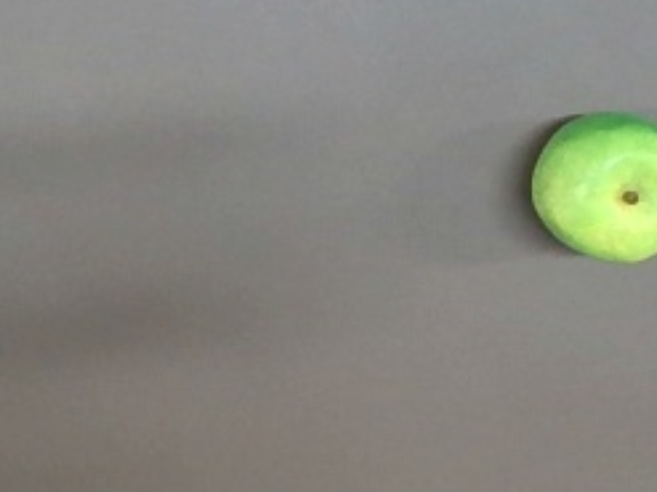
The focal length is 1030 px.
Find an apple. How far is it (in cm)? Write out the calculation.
Position in the image: (613, 176)
Opposite edges: (591, 253), (636, 117)
Apparent span = sqrt((636 - 591)**2 + (253 - 117)**2) = 143 px
Physical span ~ 7.5 cm
Distance from the camera = focal length * physical span / apparent span = 1030 * 7.5 / 143 = 54.0 cm
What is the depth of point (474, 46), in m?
0.576
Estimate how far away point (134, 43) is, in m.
0.577
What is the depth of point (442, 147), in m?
0.589
